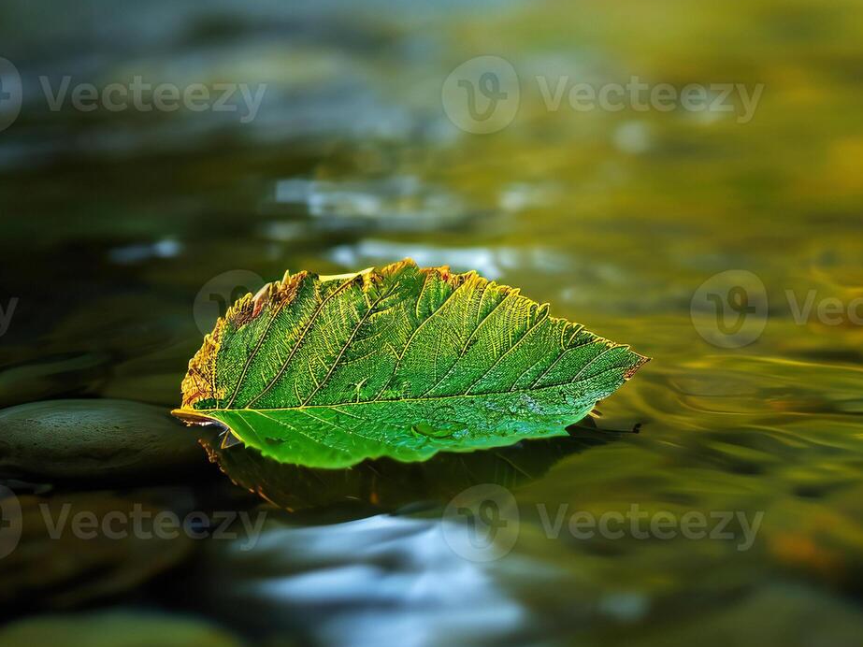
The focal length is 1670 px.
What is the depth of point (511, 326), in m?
0.262
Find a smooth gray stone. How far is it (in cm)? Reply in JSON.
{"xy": [79, 442], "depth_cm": 26.8}
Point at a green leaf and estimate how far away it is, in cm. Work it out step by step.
Pixel: (395, 368)
Edges: (189, 371), (643, 362)
Size in pixels = √((643 - 189)² + (371 - 362)²) = 454 px
Actual size ≈ 7.2 cm
Distance from the camera = focal length · actual size / size in pixels = 1670 · 7.2 / 454 = 26.5 cm
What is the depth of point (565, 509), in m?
0.252
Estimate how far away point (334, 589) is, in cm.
23.2
